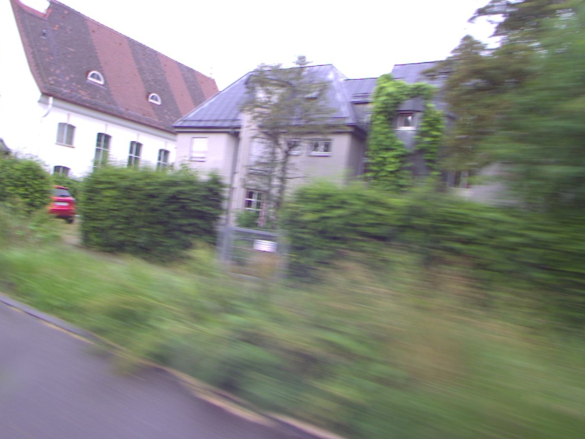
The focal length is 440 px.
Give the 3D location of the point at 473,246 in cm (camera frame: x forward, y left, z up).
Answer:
(674, -269, -40)

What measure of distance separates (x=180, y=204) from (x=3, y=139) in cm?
2248

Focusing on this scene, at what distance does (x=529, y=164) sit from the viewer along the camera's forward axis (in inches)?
272

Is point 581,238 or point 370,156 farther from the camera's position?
point 370,156

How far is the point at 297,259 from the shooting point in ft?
27.0

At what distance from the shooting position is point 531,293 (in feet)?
20.8

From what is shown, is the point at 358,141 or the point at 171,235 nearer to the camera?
the point at 171,235

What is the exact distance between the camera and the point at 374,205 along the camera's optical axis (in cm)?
783

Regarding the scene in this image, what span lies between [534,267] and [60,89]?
2698 centimetres

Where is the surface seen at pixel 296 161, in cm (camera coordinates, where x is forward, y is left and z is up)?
(2086, -20, 262)

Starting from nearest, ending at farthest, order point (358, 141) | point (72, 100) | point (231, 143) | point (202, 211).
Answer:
point (202, 211) < point (358, 141) < point (231, 143) < point (72, 100)

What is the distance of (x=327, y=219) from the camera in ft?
26.3

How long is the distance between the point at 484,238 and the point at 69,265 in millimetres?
6420

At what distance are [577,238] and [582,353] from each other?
1.47 metres

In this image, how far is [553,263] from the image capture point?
6185mm

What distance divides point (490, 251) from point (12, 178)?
46.5ft

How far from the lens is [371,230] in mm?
7541

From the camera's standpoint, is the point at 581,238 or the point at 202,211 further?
the point at 202,211

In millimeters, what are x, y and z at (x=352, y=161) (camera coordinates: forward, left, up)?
(20116, -2708, 2532)

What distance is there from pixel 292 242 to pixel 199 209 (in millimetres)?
2574

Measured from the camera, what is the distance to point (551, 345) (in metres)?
6.84

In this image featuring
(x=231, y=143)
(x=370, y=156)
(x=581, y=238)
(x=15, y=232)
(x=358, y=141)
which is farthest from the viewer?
(x=231, y=143)

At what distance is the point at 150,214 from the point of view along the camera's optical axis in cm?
1035
